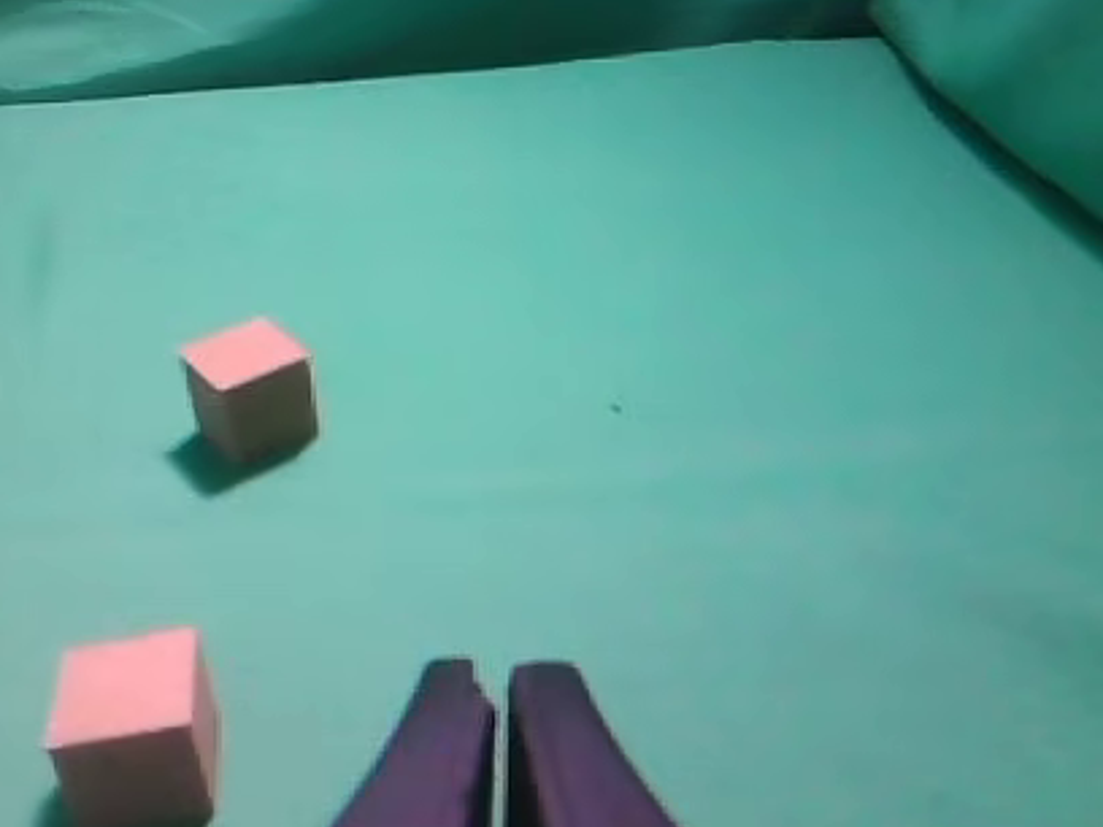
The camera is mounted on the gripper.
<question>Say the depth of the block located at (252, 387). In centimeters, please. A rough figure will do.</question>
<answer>40 cm</answer>
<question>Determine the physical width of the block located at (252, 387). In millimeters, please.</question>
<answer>38 mm</answer>
